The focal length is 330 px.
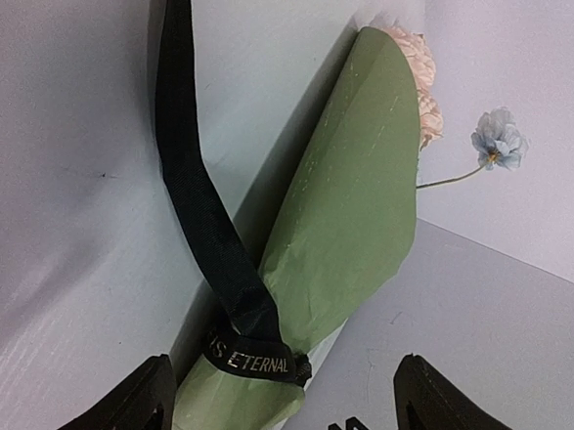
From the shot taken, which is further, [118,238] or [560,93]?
[560,93]

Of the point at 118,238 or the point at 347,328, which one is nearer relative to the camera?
the point at 118,238

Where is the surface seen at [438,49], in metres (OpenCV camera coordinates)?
(0.269, -0.292, 0.497)

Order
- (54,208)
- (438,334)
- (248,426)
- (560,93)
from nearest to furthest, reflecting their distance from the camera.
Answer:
1. (54,208)
2. (248,426)
3. (560,93)
4. (438,334)

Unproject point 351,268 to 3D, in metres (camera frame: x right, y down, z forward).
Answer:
(0.052, 0.043, 0.265)

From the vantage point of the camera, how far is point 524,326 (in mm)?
702

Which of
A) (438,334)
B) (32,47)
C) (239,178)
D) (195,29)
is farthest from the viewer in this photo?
(438,334)

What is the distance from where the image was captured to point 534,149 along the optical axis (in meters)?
0.523

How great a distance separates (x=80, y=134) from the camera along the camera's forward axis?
9.1 cm

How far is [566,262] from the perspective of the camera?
0.676 meters

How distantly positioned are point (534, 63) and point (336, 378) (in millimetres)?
786

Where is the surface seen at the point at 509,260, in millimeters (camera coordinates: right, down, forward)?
(643, 136, 809)

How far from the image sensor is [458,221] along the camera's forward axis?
0.842 meters

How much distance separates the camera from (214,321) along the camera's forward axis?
0.704 feet

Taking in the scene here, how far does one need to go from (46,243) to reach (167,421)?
0.071m

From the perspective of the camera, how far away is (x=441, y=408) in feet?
0.217

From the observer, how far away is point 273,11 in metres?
0.147

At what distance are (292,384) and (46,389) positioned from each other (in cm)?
23.5

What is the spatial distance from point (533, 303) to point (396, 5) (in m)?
0.853

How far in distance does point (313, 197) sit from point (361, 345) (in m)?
0.701

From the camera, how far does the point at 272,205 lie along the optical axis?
226 mm

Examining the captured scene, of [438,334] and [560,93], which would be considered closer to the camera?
[560,93]

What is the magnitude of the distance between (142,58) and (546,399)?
1014 mm
